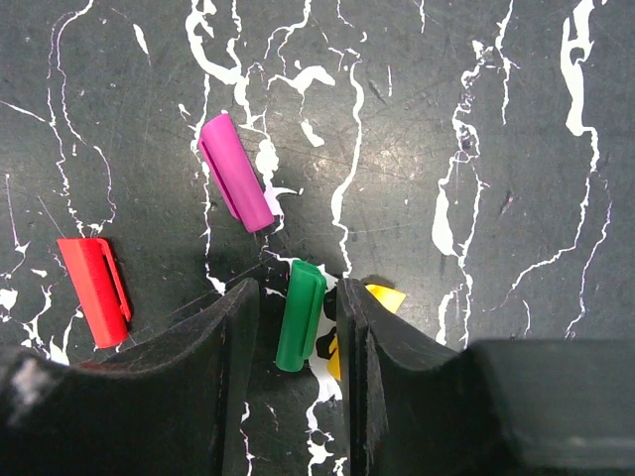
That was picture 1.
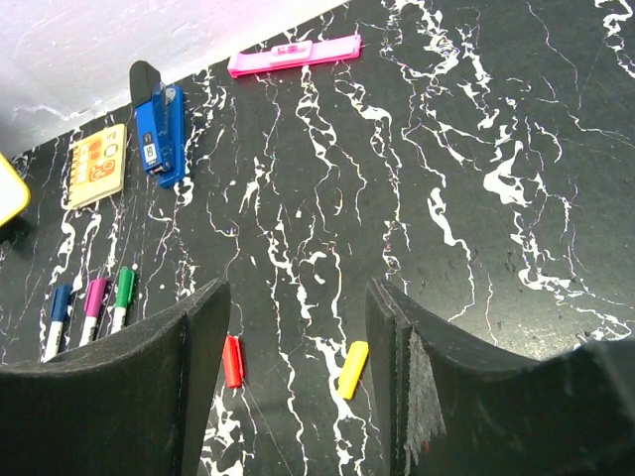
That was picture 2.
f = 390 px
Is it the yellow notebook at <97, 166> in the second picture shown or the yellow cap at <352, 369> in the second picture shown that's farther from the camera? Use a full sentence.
Between the yellow notebook at <97, 166> in the second picture shown and the yellow cap at <352, 369> in the second picture shown, the more distant from the lens is the yellow notebook.
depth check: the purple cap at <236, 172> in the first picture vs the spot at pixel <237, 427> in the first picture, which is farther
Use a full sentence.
Depth comparison of the purple cap at <236, 172> in the first picture and the spot at pixel <237, 427> in the first picture: the farther is the purple cap at <236, 172> in the first picture.
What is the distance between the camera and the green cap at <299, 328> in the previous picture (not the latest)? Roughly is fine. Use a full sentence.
The estimated depth of the green cap at <299, 328> in the previous picture (not the latest) from the camera is 15 centimeters.
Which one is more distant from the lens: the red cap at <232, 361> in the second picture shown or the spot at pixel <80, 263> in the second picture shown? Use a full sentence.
Of the red cap at <232, 361> in the second picture shown and the spot at pixel <80, 263> in the second picture shown, the one sitting further away is the spot at pixel <80, 263> in the second picture shown.
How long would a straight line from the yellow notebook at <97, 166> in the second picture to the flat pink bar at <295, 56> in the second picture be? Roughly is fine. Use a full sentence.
Going straight from the yellow notebook at <97, 166> in the second picture to the flat pink bar at <295, 56> in the second picture covers 28 centimeters.
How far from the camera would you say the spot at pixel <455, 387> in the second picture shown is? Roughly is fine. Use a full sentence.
Seen from the camera, the spot at pixel <455, 387> in the second picture shown lies at a depth of 6 centimeters.
